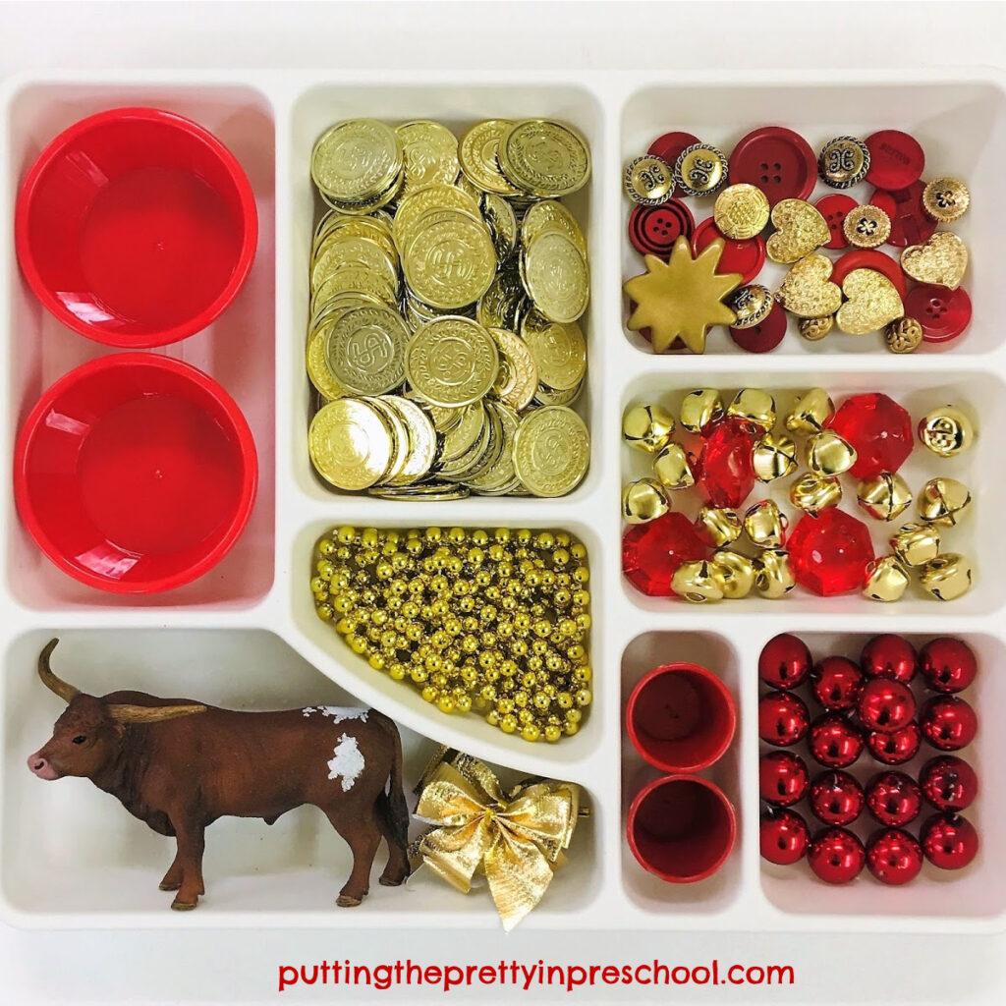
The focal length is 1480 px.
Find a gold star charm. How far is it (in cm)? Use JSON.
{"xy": [681, 297], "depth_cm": 54.6}
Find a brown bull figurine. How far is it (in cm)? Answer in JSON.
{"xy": [234, 771], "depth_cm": 53.6}
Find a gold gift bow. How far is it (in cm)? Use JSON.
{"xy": [494, 833], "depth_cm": 54.2}
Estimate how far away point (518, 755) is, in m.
0.54
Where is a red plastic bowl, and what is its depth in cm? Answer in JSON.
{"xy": [135, 474], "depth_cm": 55.5}
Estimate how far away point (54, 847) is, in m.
0.56
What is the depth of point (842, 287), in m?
0.56
